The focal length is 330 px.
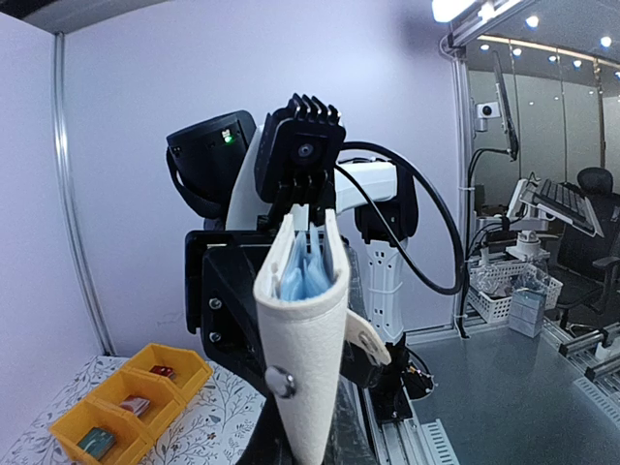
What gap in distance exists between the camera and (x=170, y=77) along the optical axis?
2.268ft

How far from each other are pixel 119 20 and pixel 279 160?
854 mm

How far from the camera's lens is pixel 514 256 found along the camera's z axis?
47.64 inches

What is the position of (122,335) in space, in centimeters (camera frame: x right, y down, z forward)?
(-55.3, 32.3, 85.0)

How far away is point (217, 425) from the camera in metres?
0.55

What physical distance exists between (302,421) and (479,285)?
0.97 metres

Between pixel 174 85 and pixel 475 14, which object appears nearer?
pixel 475 14

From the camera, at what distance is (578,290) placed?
1.52 meters

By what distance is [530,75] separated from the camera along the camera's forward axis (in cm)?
318.6

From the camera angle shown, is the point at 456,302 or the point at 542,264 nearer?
the point at 542,264

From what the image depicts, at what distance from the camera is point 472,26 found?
1.659 ft

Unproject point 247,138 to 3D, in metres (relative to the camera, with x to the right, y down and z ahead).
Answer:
(-0.045, -0.068, 0.240)

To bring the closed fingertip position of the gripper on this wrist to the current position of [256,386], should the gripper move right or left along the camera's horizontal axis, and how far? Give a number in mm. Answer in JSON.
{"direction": "left", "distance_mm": 23}

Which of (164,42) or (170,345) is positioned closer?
(164,42)

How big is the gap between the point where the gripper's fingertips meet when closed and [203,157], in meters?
0.18

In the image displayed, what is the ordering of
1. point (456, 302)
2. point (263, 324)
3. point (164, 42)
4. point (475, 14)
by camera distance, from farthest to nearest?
point (456, 302)
point (164, 42)
point (475, 14)
point (263, 324)

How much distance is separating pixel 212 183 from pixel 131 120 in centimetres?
65.4

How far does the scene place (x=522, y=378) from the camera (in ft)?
1.86

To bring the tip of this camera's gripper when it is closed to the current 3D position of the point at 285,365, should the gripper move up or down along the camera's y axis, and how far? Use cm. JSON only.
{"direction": "up", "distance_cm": 2.8}

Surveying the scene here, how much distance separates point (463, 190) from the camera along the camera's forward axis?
0.73m

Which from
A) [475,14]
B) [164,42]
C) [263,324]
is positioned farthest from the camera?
[164,42]

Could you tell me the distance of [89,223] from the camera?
77.2 centimetres

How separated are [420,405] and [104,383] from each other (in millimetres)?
655

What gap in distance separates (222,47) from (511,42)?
410.7 centimetres

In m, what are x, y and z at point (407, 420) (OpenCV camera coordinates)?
(0.188, 0.361, 0.527)

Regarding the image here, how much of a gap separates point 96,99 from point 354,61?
65.9 cm

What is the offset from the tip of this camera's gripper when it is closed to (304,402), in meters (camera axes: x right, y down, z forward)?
(-0.001, -0.020, -0.039)
